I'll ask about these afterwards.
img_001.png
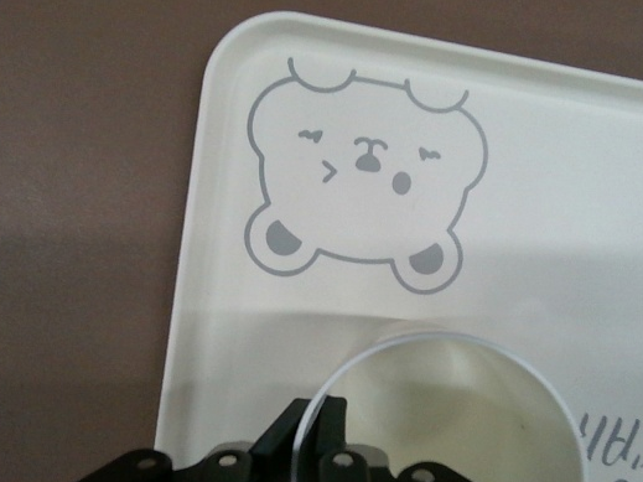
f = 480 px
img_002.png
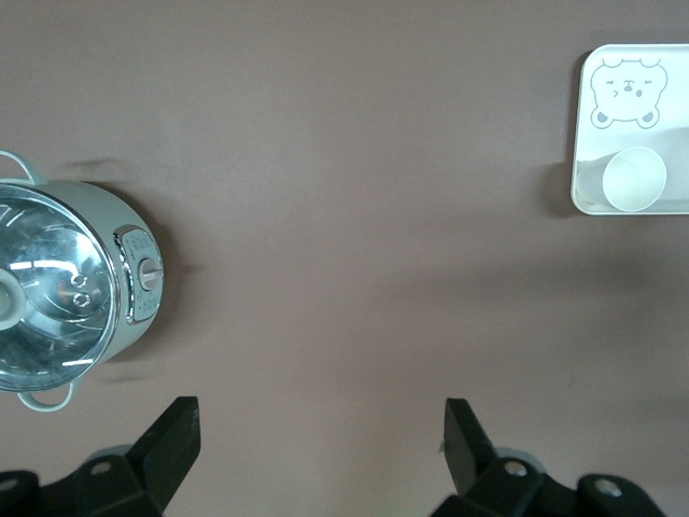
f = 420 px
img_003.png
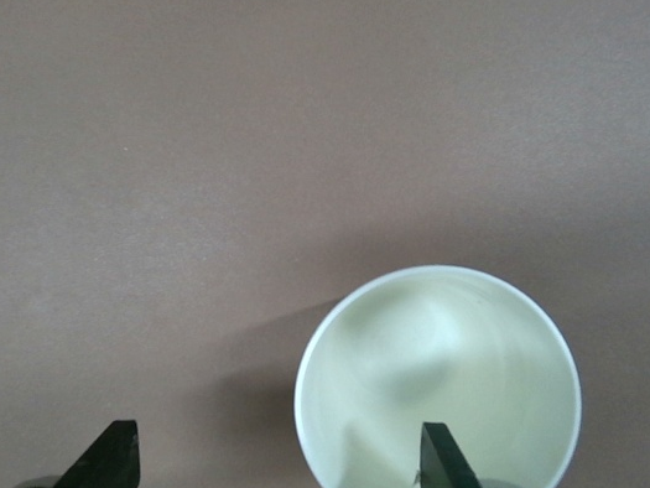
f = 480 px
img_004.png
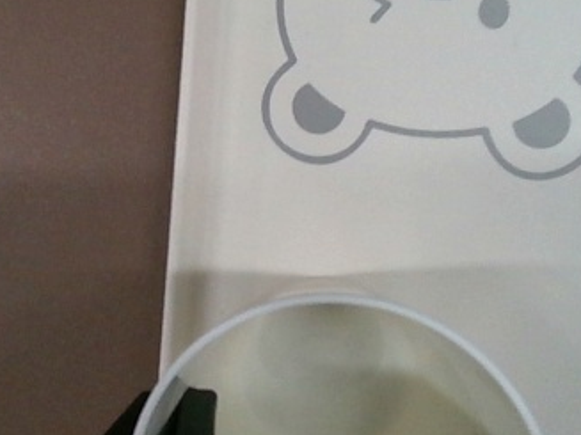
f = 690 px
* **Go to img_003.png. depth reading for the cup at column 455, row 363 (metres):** 0.199
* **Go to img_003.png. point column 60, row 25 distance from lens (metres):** 0.213
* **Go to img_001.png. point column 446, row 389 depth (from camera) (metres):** 0.200
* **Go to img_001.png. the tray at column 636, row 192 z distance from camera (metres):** 0.213
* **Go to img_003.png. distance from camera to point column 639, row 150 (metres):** 0.215
